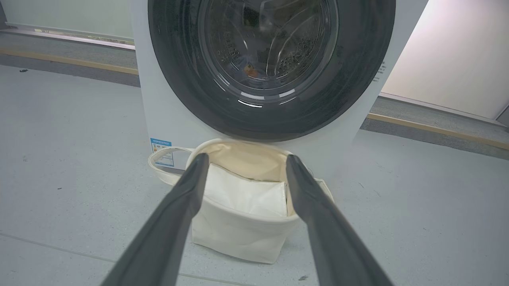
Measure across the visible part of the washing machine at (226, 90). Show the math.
Real span: about 59.8 cm
Opposite edges: (141, 90), (380, 90)
Span in the image = 380 - 141 = 239 px
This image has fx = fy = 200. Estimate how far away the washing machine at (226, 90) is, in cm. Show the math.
Depth = focal length * real span / span in the image = 200 * 59.8 / 239 = 50.0 cm
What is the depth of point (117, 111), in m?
1.002
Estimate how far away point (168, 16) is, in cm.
37.8
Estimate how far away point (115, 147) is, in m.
0.785
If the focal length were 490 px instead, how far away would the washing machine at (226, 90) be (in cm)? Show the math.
Depth = focal length * real span / span in the image = 490 * 59.8 / 239 = 122.6 cm
